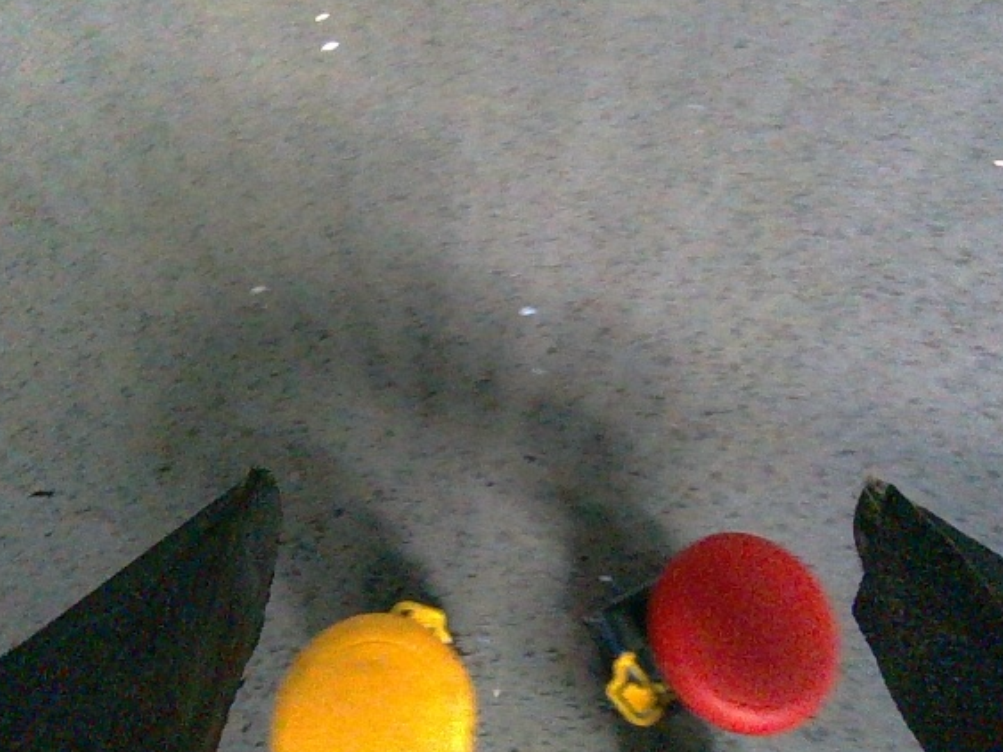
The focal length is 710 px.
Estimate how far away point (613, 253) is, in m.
0.273
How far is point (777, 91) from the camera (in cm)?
31.8
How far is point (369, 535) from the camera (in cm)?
21.8
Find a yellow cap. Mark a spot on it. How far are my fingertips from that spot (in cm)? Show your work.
Where the fingertips would meet: pixel (560, 498), depth ≈ 10.2 cm
Yellow cap: pixel (378, 694), depth ≈ 12.7 cm
Ahead = object depth − fingertip depth = 12.7 − 10.2 = 2.5 cm
Right of the fingertips ≈ -3.0 cm
Down from the fingertips ≈ 4.0 cm
Straight-line distance = √(ahead² + right² + down²) = √(2.5² + (-3.0)² + 4.0²) = 5.6 cm
